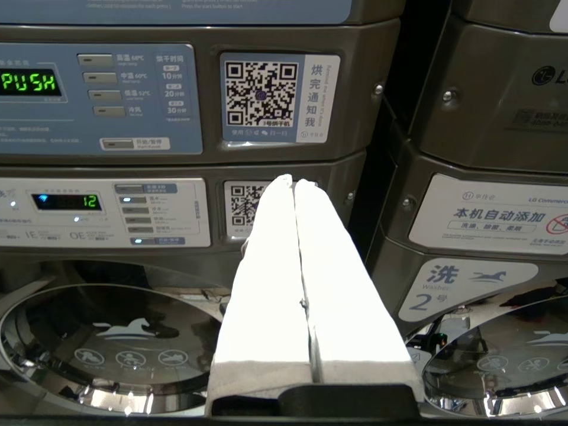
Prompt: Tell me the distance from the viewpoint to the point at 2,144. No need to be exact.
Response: 13 in

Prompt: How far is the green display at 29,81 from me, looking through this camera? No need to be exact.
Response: 12 in

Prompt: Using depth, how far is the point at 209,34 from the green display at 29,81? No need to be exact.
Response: 6 in

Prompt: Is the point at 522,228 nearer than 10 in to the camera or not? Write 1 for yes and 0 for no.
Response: 0

